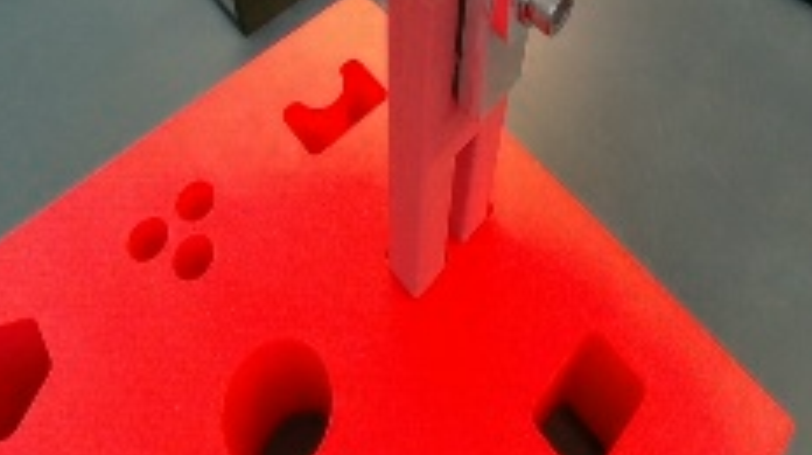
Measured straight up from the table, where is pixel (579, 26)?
0.0 cm
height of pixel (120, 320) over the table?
5.0 cm
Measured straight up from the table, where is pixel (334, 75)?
5.0 cm
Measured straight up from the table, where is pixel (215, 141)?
5.0 cm
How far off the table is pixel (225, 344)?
5.0 cm
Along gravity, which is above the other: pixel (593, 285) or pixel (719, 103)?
pixel (593, 285)
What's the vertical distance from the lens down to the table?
22.4 cm
